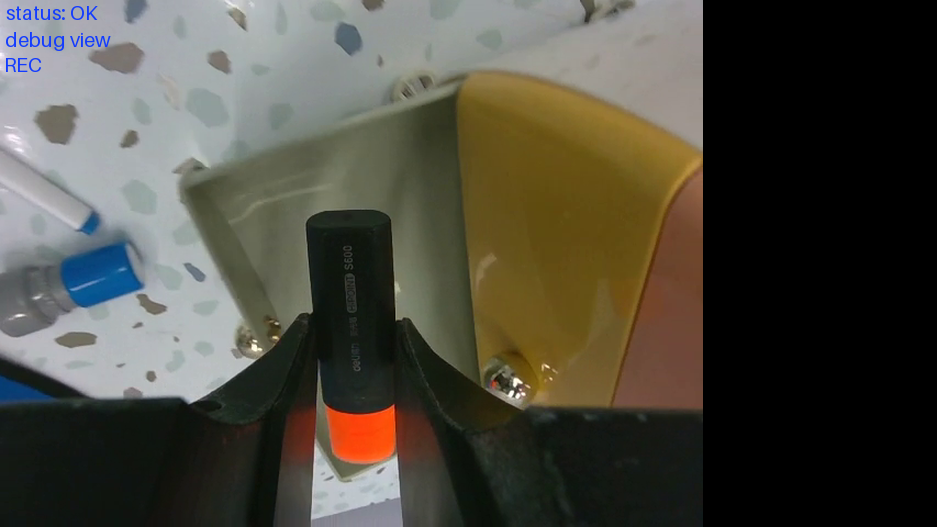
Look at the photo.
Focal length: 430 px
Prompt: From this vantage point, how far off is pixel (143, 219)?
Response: approx. 22.7 centimeters

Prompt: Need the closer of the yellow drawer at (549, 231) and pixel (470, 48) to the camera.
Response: the yellow drawer at (549, 231)

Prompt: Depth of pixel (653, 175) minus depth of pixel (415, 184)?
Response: approx. -17.0 centimeters

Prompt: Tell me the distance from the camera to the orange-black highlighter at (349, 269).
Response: approx. 12.5 centimeters

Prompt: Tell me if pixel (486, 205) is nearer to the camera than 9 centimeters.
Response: no

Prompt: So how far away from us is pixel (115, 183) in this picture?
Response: approx. 21.2 centimeters

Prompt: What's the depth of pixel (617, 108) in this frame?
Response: approx. 9.5 centimeters

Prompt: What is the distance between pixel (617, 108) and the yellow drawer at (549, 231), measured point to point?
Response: approx. 3.9 centimeters

